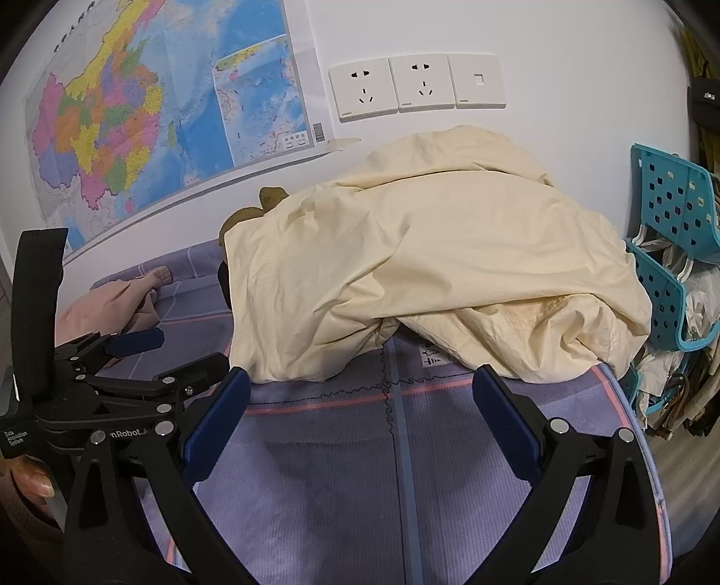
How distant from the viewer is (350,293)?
0.180 meters

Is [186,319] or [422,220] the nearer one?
[422,220]

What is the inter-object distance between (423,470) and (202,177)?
0.503 m

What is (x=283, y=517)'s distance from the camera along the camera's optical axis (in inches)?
4.55

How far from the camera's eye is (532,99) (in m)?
0.338

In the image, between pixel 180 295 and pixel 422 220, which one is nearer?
pixel 422 220

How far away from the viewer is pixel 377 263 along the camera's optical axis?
187mm

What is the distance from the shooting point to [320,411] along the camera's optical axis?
18.2 cm

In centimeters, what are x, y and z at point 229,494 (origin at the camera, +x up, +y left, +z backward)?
(-13.2, 8.4, -12.9)

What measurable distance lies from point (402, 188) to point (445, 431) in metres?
0.200

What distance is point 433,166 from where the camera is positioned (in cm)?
26.8

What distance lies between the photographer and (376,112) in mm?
349

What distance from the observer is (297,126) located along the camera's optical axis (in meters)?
0.356

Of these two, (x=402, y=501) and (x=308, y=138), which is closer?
(x=402, y=501)

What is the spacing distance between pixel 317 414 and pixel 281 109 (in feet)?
1.316

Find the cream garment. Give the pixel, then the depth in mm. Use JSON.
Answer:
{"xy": [428, 275], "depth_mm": 174}

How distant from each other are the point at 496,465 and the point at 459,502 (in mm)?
32

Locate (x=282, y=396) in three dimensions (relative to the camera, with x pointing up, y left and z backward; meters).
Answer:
(-0.082, 0.059, -0.198)

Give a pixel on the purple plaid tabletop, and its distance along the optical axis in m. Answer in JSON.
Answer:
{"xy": [405, 473], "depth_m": 0.133}
